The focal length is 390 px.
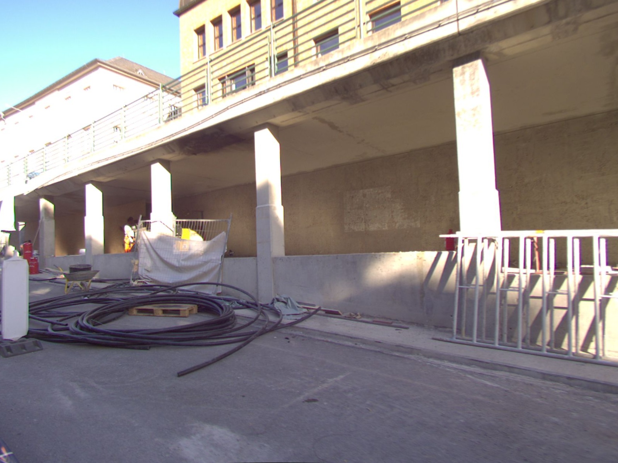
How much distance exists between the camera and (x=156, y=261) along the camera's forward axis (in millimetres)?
10215

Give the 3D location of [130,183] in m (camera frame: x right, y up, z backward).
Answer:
(-6.73, 1.77, -14.04)

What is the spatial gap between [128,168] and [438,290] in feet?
31.2

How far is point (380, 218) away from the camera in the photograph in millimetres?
11802

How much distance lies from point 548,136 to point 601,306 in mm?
5772

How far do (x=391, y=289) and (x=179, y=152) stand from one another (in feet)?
21.6

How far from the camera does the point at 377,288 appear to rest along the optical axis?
21.5ft

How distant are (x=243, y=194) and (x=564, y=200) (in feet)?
33.8

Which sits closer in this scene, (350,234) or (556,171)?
(556,171)

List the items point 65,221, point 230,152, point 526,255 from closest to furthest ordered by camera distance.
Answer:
point 526,255
point 230,152
point 65,221

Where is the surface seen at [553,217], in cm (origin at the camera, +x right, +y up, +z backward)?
(557, 32, -930)

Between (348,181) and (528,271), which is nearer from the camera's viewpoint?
(528,271)

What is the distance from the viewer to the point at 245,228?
15.1 metres

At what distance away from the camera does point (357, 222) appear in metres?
12.2

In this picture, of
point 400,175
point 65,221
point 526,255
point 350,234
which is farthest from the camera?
point 65,221

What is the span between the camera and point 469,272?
5576 millimetres

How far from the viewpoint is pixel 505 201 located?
982 centimetres

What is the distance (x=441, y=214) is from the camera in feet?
35.2

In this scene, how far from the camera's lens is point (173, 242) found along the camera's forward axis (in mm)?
10162

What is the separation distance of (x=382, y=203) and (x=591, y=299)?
7.11m

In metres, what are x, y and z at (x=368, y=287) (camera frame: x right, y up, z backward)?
(1.01, -0.92, -6.68)

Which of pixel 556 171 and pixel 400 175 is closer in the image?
pixel 556 171

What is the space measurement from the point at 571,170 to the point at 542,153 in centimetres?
69
